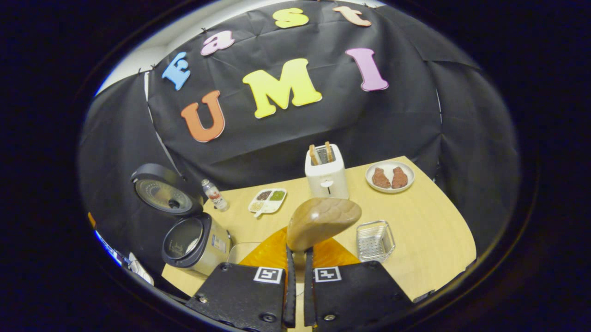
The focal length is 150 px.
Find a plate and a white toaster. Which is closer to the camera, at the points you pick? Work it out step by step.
Plate: pixel (390, 176), depth ≈ 51.8 cm
White toaster: pixel (327, 173), depth ≈ 44.5 cm
Comparison: 44.5 < 51.8
Closer: white toaster
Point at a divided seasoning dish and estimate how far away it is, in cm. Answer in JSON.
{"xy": [268, 200], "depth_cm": 63.7}
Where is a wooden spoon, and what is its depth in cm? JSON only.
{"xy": [323, 220], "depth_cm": 6.9}
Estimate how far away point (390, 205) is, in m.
0.408
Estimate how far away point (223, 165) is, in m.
0.855
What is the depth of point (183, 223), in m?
0.358
